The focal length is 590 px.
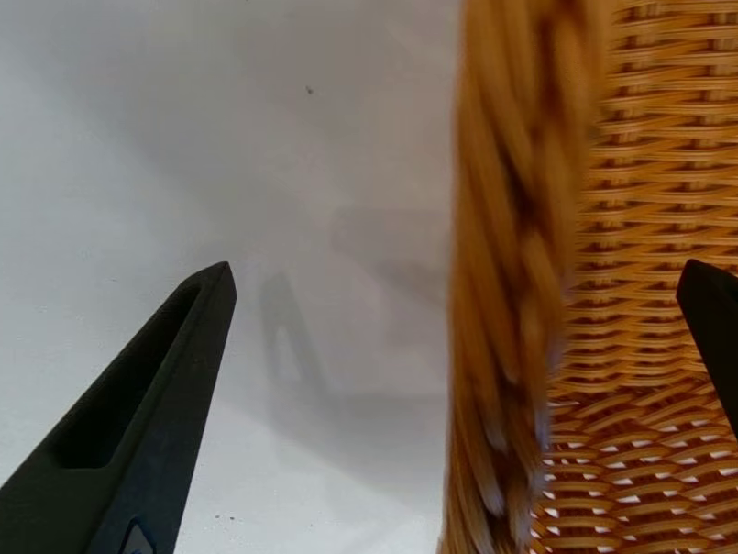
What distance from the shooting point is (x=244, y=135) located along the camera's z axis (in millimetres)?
145

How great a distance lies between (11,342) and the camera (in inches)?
6.27

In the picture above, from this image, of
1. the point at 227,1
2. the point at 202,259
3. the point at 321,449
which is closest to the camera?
the point at 227,1

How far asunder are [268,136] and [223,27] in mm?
25

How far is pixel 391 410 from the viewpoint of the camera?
0.19 meters

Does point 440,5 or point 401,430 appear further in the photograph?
point 401,430

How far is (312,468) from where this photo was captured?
197mm

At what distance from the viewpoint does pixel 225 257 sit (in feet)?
0.52

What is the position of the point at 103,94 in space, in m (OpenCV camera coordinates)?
(-0.058, -0.040, 0.136)

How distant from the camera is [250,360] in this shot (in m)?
0.17

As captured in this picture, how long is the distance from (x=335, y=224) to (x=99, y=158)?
0.06 metres

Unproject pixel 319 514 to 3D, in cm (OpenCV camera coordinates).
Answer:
(-1.7, 8.4, 20.7)

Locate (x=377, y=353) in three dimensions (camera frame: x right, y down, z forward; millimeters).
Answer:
(3, 23, 180)

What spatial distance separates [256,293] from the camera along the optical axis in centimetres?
16.4

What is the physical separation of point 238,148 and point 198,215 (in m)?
0.02

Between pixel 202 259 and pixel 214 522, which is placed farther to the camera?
pixel 214 522

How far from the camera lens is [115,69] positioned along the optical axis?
0.441 feet

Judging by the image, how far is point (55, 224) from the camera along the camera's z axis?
147 mm

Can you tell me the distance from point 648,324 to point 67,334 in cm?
16.4

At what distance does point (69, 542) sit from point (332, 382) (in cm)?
11.9

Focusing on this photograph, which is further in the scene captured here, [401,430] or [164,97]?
[401,430]

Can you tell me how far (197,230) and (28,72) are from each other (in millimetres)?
47

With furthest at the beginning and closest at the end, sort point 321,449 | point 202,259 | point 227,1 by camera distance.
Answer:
point 321,449 > point 202,259 > point 227,1
